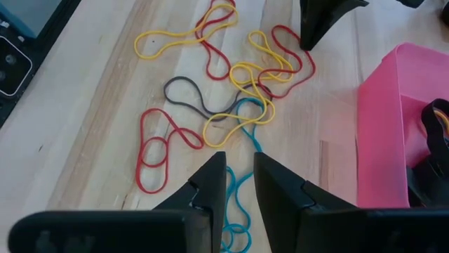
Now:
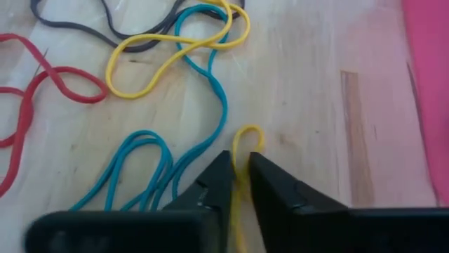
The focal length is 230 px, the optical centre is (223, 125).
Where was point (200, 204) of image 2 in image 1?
on the gripper
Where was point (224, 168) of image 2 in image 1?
on the gripper
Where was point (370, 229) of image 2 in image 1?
on the gripper
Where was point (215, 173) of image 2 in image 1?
on the gripper
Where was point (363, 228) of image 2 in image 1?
on the gripper
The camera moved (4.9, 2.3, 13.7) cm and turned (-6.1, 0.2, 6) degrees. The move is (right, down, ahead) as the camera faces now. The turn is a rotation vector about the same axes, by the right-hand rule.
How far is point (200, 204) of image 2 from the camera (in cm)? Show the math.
Match in image 1: it moves with the camera, so can't triangulate
Depth ≈ 6.0 cm
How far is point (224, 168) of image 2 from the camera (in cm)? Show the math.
Match in image 1: it moves with the camera, so can't triangulate
Depth ≈ 8.6 cm
